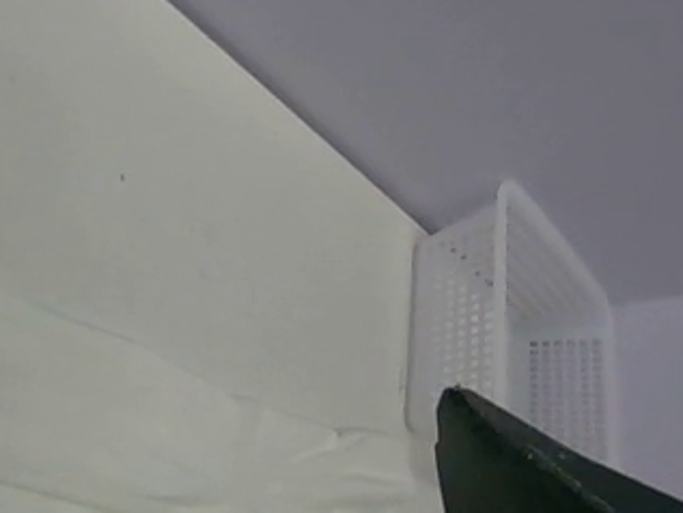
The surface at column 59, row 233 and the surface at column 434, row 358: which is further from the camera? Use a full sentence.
Looking at the surface at column 59, row 233 and the surface at column 434, row 358, the one further back is the surface at column 434, row 358.
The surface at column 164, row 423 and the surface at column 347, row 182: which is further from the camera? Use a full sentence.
Looking at the surface at column 164, row 423 and the surface at column 347, row 182, the one further back is the surface at column 347, row 182.
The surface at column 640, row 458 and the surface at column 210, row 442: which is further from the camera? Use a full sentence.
Looking at the surface at column 640, row 458 and the surface at column 210, row 442, the one further back is the surface at column 640, row 458.
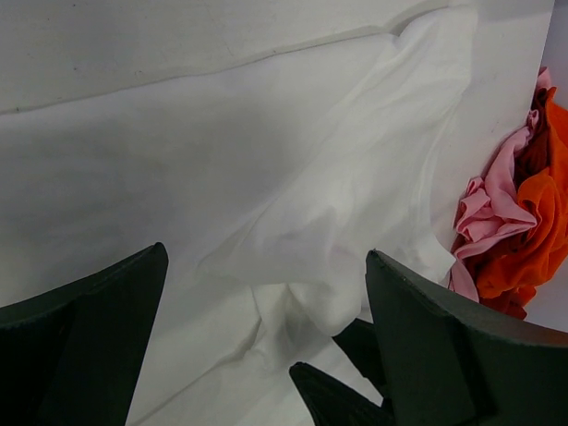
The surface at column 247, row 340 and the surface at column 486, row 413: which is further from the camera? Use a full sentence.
Looking at the surface at column 247, row 340 and the surface at column 486, row 413, the one further back is the surface at column 247, row 340.
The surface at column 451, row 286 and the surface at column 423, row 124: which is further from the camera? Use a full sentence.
Looking at the surface at column 451, row 286 and the surface at column 423, row 124, the one further back is the surface at column 451, row 286.
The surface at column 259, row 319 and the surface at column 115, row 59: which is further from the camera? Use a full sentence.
Looking at the surface at column 259, row 319 and the surface at column 115, row 59, the one further back is the surface at column 259, row 319.
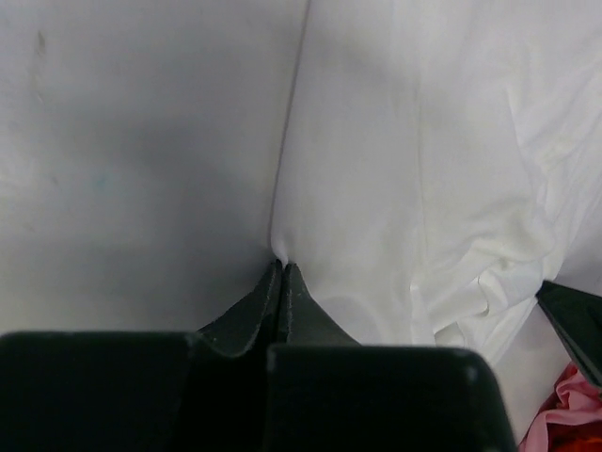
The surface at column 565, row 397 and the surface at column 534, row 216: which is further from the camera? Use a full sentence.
Looking at the surface at column 565, row 397 and the surface at column 534, row 216, the one further back is the surface at column 565, row 397.
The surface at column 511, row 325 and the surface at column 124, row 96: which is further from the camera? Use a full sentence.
Looking at the surface at column 511, row 325 and the surface at column 124, row 96, the one further back is the surface at column 511, row 325.
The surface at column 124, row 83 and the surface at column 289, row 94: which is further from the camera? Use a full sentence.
Looking at the surface at column 124, row 83 and the surface at column 289, row 94, the one further back is the surface at column 289, row 94.
